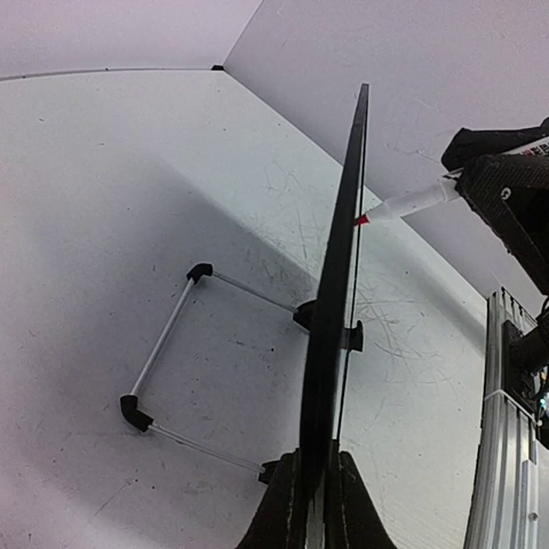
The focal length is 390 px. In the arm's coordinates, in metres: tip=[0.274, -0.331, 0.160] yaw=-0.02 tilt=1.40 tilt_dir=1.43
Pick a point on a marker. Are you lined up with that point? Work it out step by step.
Marker: at (421, 201)
Going straight down, the gripper lands at: (169, 542)
Offset right in the image ≈ 0.014 m
Offset up in the image ≈ 0.082 m
Image right, in the arm's axes = (cos(yaw), sin(yaw)) = (cos(-0.02), sin(-0.02)) = (1.000, -0.020)
Image up, in the arm's axes = (-sin(yaw), cos(yaw)) = (0.020, 1.000)
Move = offset right * image right + offset up * image up = 0.014 * (1.000, -0.020) + 0.082 * (0.020, 1.000) = (0.016, 0.082) m
Target = tip + move = (0.274, -0.331) + (0.016, 0.082) = (0.290, -0.249) m
Distance to move = sqrt(0.016^2 + 0.082^2) = 0.084 m
Lined up (within 0.02 m)? 0.084 >= 0.02, so no
